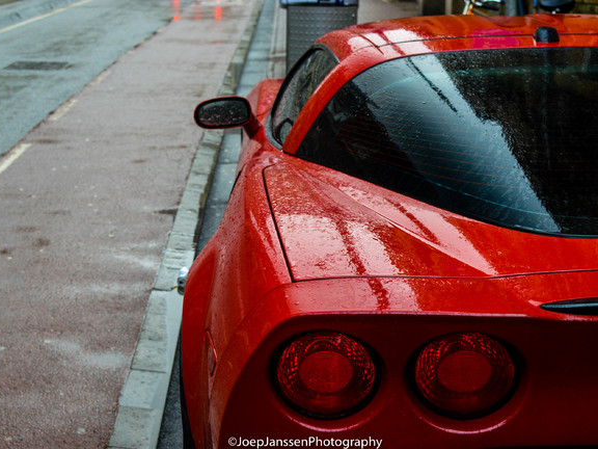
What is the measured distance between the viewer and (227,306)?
1764mm

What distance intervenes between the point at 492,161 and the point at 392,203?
0.31 meters

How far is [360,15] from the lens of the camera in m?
17.6

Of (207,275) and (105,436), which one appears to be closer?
(207,275)

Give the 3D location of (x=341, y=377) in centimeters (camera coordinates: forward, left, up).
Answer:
(151, -9, -32)

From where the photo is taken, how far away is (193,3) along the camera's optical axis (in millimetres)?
23765

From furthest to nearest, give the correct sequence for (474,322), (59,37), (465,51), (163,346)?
(59,37), (163,346), (465,51), (474,322)

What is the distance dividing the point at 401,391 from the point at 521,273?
36cm

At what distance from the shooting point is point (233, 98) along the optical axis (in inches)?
138

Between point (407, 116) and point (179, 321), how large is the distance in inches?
85.5

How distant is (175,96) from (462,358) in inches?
356

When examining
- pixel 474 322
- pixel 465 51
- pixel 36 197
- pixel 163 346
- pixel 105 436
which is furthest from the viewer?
pixel 36 197

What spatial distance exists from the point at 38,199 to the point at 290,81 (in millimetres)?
3146

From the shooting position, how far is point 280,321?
1.45 metres

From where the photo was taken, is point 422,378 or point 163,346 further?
point 163,346

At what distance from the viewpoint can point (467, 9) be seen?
8.19 metres

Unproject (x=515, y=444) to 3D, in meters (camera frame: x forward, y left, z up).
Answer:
(1.50, -0.45, -0.45)

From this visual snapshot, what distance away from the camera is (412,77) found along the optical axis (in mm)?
2438

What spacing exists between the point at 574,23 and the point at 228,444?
2.19 m

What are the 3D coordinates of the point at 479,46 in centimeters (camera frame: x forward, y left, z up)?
(257, -64, 63)

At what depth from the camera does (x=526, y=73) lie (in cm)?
240

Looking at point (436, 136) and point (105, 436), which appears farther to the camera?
point (105, 436)

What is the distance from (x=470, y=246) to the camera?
172cm
